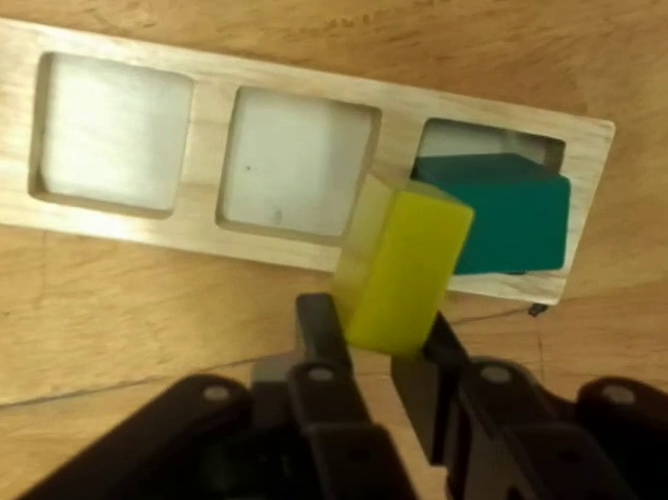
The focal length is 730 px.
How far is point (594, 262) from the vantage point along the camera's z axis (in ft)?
0.76

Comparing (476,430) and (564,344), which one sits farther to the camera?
(564,344)

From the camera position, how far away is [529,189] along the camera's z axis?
7.08 inches

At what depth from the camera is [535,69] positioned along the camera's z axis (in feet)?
0.69

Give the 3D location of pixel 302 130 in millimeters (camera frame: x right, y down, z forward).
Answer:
(-9, -33, 201)

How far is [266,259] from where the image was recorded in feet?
0.67

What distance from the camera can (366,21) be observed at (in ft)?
0.66

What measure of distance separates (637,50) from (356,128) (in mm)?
80

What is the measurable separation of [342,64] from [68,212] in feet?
0.28

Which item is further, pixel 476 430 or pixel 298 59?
pixel 298 59

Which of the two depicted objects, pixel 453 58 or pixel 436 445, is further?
pixel 453 58

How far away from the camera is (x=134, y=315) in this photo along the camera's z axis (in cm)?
21.3

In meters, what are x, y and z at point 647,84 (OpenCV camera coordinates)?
(0.086, -0.046, 0.217)

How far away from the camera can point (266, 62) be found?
0.19 m

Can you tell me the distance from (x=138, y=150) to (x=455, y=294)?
0.339 feet

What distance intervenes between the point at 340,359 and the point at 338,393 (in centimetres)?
1.5

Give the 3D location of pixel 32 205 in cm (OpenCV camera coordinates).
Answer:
(-8.2, -1.2, 18.9)

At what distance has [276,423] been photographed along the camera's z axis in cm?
12.1

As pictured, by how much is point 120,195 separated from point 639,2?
0.495 feet

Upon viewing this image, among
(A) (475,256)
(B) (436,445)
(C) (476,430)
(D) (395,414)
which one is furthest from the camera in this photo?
(D) (395,414)

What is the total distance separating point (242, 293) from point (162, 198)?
1.48 inches

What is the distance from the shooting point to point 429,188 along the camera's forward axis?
0.533ft

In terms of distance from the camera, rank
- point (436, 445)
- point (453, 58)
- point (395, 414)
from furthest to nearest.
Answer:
point (395, 414) > point (453, 58) > point (436, 445)
